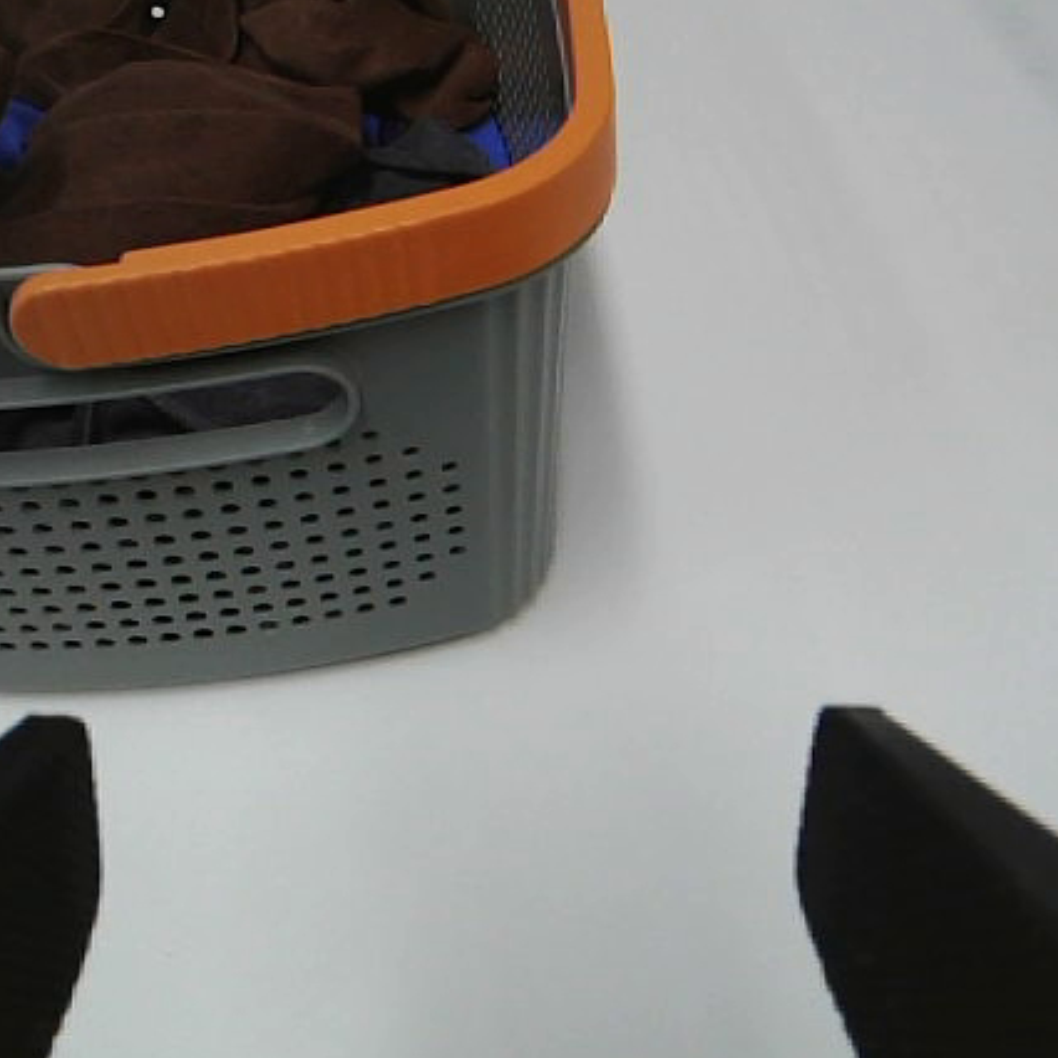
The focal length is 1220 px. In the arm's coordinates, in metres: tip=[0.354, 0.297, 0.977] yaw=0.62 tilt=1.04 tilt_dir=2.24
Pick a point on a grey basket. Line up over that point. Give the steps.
Grey basket: pixel (214, 567)
Where the gripper would land: below the image
Offset right in the image ≈ -0.077 m
Offset up in the image ≈ 0.151 m
Image right, in the arm's axes = (cos(yaw), sin(yaw)) = (cos(0.62), sin(0.62)) = (0.814, 0.581)
Image up, in the arm's axes = (-sin(yaw), cos(yaw)) = (-0.581, 0.814)
Move = offset right × image right + offset up × image up = -0.077 × (0.814, 0.581) + 0.151 × (-0.581, 0.814) = (-0.150, 0.078) m
New position = tip + move = (0.354, 0.297) + (-0.150, 0.078) = (0.204, 0.375) m
Distance to move = √((-0.150)² + 0.078²) = 0.169 m
Lined up before moving (within 0.02 m)? 0.169 ≥ 0.02, so no
